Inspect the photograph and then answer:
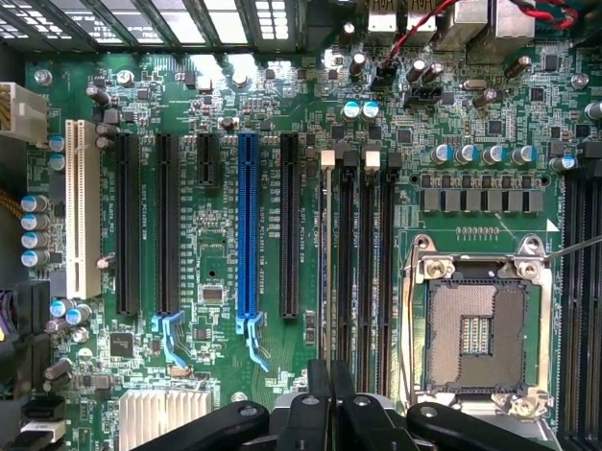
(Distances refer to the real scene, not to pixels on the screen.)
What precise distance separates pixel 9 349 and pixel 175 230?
0.08 meters

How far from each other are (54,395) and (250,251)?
129 mm

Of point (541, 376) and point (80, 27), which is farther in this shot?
point (541, 376)

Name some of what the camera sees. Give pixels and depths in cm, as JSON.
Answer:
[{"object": "processor socket", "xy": [475, 332], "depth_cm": 19.1}]

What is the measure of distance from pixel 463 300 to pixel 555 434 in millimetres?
86

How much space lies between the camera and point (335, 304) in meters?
0.19

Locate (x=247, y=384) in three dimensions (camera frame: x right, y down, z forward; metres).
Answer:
(-0.028, 0.082, 0.194)

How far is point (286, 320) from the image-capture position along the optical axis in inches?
7.62

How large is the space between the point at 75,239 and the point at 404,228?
0.16 metres

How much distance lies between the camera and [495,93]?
180mm

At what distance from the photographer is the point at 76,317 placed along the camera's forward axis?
186 mm

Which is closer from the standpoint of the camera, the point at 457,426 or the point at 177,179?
the point at 457,426

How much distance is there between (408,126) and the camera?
19.2cm

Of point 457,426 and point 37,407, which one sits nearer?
point 457,426

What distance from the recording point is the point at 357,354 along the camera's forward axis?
0.629 ft

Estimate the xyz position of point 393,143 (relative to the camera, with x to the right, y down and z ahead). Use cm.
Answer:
(4.7, -4.2, 19.2)

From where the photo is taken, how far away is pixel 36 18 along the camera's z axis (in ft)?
0.53

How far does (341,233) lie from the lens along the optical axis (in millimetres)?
191
